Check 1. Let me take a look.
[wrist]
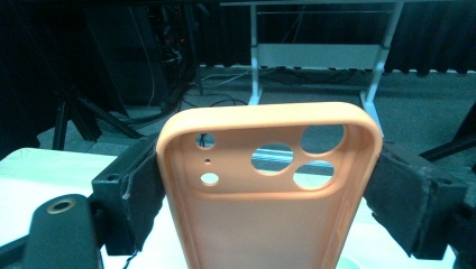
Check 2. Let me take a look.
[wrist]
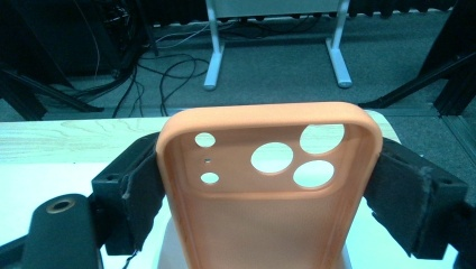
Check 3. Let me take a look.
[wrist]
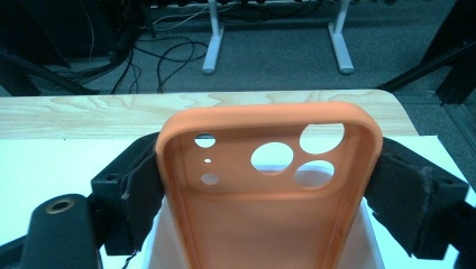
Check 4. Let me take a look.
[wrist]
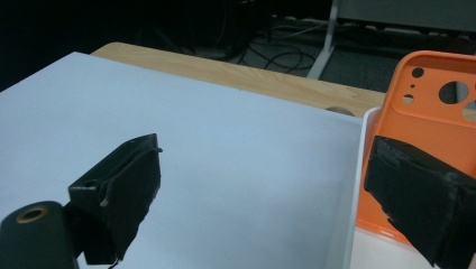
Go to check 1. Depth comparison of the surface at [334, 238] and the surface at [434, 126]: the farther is the surface at [434, 126].
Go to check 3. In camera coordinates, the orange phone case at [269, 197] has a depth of 0.10 m.
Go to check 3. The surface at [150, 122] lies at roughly 0.31 m from the camera.
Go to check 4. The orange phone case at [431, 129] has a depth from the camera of 0.19 m.
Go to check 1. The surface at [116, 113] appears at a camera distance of 1.60 m.
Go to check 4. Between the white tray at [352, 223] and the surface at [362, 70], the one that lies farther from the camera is the surface at [362, 70].
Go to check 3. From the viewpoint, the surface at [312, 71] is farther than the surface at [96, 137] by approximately 1.01 m.
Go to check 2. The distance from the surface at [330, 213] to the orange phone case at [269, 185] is 0.03 m.
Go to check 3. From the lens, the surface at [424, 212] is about 0.06 m away.
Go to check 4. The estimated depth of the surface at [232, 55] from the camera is 1.69 m.
